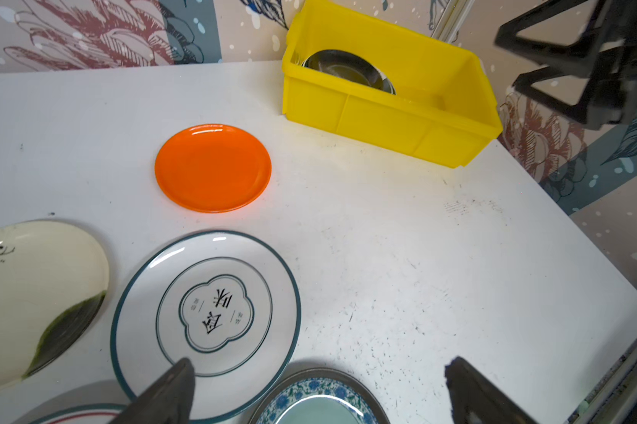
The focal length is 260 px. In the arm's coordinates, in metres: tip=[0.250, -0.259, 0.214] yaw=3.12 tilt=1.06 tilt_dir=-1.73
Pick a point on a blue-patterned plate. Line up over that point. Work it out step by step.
Blue-patterned plate: at (319, 416)
Going straight down, the gripper lands at: (273, 390)
Offset right in the image ≈ 0.048 m
Offset up in the image ≈ -0.021 m
Image right, in the arm's axes = (cos(yaw), sin(yaw)) = (cos(3.12), sin(3.12)) = (-1.000, 0.022)
Image up, in the arm's axes = (-sin(yaw), cos(yaw)) = (-0.022, -1.000)
Move = offset right · image right + offset up · image up = 0.048 · (-1.000, 0.022) + (-0.021) · (-0.022, -1.000) = (-0.048, 0.022) m
Target = tip + move = (0.250, -0.259) + (-0.048, 0.022) = (0.202, -0.237) m
Length of the move = √((-0.048)² + 0.022²) = 0.053 m
Lined up to begin with (within 0.02 m)? 0.053 ≥ 0.02, so no
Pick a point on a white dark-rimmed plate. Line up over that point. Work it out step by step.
White dark-rimmed plate: at (210, 304)
Going straight down, the gripper lands at: (273, 390)
Offset right in the image ≈ -0.077 m
Offset up in the image ≈ 0.077 m
Image right, in the arm's axes = (cos(yaw), sin(yaw)) = (cos(3.12), sin(3.12)) = (-1.000, 0.022)
Image up, in the arm's axes = (-sin(yaw), cos(yaw)) = (-0.022, -1.000)
Move = offset right · image right + offset up · image up = -0.077 · (-1.000, 0.022) + 0.077 · (-0.022, -1.000) = (0.075, -0.079) m
Target = tip + move = (0.250, -0.259) + (0.075, -0.079) = (0.325, -0.338) m
Length of the move = √(0.075² + (-0.079)²) = 0.109 m
Lined up to begin with (within 0.02 m)? 0.109 ≥ 0.02, so no
